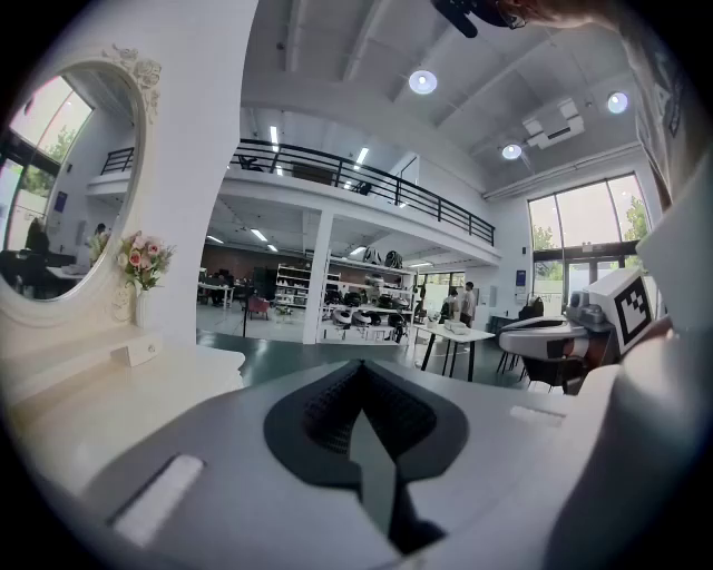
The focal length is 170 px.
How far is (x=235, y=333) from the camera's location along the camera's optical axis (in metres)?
2.666

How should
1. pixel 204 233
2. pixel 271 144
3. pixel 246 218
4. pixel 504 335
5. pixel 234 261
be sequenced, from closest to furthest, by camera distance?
pixel 504 335 < pixel 204 233 < pixel 271 144 < pixel 246 218 < pixel 234 261

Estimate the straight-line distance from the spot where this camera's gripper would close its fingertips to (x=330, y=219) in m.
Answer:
2.872

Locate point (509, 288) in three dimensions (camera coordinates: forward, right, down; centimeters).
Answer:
(384.0, 429.1, 20.7)

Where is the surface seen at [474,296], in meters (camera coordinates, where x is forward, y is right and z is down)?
(3.877, 3.001, 0.393)

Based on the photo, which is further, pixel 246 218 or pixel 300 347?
pixel 246 218

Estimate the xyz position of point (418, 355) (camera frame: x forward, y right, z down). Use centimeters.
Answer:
(295.3, 113.3, 141.5)

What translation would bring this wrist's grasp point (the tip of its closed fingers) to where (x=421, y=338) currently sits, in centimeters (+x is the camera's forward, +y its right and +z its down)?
(386.2, 157.7, 139.7)

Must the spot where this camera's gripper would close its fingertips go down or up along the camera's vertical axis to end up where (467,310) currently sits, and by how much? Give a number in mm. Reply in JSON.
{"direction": "down", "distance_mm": 676}

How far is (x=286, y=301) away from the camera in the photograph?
16.913 ft

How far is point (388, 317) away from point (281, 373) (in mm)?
2403

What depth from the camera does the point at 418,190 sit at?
3563mm

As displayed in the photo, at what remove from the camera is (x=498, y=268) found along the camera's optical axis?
4231 millimetres

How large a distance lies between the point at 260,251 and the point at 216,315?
2.445 meters

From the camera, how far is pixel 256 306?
165.14 inches

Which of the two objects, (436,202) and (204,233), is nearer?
(204,233)

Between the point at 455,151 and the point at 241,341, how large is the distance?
6861mm

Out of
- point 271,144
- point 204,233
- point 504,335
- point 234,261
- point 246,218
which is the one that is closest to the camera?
point 504,335

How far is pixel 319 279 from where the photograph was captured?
2.687 metres

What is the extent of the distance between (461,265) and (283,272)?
577.7 cm

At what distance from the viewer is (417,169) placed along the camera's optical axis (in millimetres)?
3732

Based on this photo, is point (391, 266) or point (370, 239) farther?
point (370, 239)

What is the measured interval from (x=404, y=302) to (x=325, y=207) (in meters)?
2.449

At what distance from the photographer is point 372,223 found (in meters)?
2.979

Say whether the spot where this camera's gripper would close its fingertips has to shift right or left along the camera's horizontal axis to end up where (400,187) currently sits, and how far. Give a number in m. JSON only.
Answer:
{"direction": "right", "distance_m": 0.911}

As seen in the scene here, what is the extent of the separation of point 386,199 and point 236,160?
315.5 centimetres

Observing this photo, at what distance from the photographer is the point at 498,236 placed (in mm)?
4241
